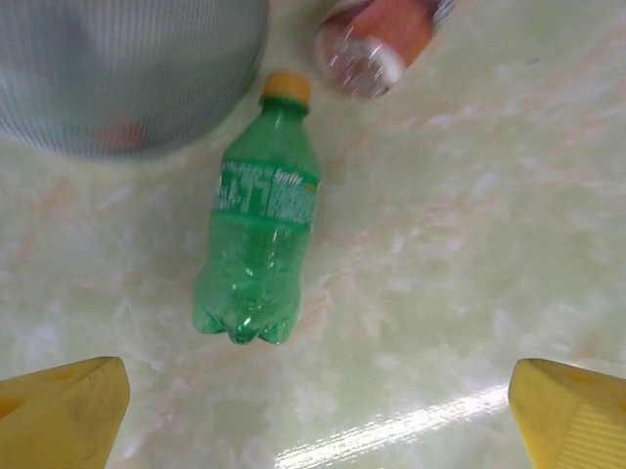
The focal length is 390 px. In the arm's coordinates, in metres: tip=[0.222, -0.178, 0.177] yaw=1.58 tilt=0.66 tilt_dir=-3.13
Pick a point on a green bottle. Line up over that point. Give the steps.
Green bottle: at (259, 245)
Going straight down, the gripper lands at: (318, 314)
Error right in the picture ≈ -0.032 m
Error up in the picture ≈ 0.039 m
Picture right, in the arm's axes = (cos(yaw), sin(yaw)) = (cos(1.58), sin(1.58)) = (-0.009, 1.000)
Picture up, in the arm's axes = (-sin(yaw), cos(yaw)) = (-1.000, -0.009)
Move = error right · picture right + error up · picture up = -0.032 · (-0.009, 1.000) + 0.039 · (-1.000, -0.009) = (-0.039, -0.032) m
Goal = tip + move = (0.222, -0.178) + (-0.039, -0.032) = (0.183, -0.210) m
Length of the move = √((-0.039)² + (-0.032)²) = 0.050 m
Lined up to begin with (within 0.02 m)? 0.050 ≥ 0.02, so no
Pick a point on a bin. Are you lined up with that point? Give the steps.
Bin: at (128, 68)
Going straight down, the gripper lands at: (318, 314)
Error right in the picture ≈ -0.085 m
Error up in the picture ≈ 0.112 m
Picture right, in the arm's axes = (cos(yaw), sin(yaw)) = (cos(1.58), sin(1.58)) = (-0.009, 1.000)
Picture up, in the arm's axes = (-sin(yaw), cos(yaw)) = (-1.000, -0.009)
Move = error right · picture right + error up · picture up = -0.085 · (-0.009, 1.000) + 0.112 · (-1.000, -0.009) = (-0.111, -0.086) m
Goal = tip + move = (0.222, -0.178) + (-0.111, -0.086) = (0.111, -0.264) m
Length of the move = √((-0.111)² + (-0.086)²) = 0.140 m
Lined up (within 0.02 m)? 0.140 ≥ 0.02, so no
